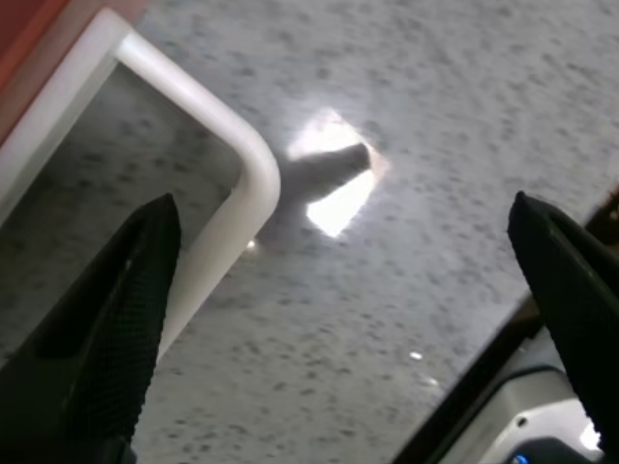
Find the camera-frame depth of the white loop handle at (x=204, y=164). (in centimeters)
14

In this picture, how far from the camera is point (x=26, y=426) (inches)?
3

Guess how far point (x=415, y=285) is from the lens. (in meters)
0.19

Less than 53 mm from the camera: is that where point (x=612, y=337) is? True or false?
false

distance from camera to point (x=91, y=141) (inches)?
5

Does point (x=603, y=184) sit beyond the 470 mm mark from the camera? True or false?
false

